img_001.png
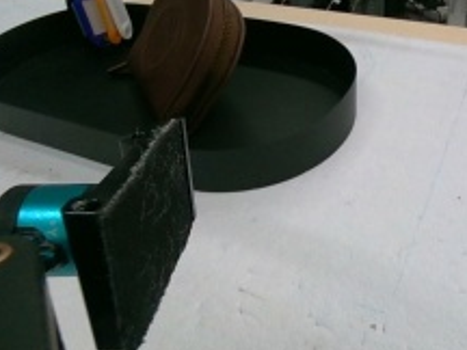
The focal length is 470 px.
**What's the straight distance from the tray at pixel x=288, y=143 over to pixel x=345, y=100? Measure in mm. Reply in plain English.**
approx 46 millimetres

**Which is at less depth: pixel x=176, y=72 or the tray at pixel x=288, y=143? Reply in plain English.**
The tray at pixel x=288, y=143 sits closer.

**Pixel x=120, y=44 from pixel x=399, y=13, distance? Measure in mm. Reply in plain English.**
1603 millimetres or so.

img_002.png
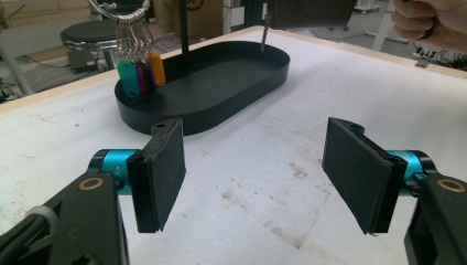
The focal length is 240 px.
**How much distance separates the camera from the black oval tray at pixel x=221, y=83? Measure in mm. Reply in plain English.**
About 382 millimetres.

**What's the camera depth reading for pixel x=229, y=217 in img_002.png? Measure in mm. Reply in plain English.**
Roughly 193 millimetres from the viewpoint.

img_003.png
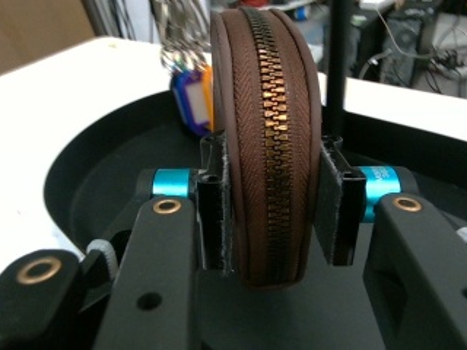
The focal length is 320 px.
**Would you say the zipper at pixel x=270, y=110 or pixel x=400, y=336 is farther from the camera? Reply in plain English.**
It's the zipper at pixel x=270, y=110.

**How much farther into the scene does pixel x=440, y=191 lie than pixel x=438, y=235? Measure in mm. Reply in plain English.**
Roughly 105 millimetres farther from the camera.

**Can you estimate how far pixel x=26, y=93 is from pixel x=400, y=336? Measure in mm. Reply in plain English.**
approx 441 millimetres

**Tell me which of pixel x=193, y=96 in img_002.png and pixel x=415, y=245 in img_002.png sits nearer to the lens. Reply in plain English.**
Pixel x=415, y=245 in img_002.png, I think.

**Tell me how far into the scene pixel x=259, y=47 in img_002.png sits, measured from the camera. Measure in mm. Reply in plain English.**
Around 454 millimetres.

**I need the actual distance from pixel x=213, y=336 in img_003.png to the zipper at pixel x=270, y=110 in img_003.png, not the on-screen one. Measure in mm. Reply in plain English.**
Around 98 millimetres.

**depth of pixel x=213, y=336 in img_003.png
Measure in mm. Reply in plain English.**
About 133 millimetres from the camera.

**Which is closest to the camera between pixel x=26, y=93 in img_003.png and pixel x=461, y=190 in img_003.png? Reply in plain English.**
Pixel x=461, y=190 in img_003.png is closer to the camera.

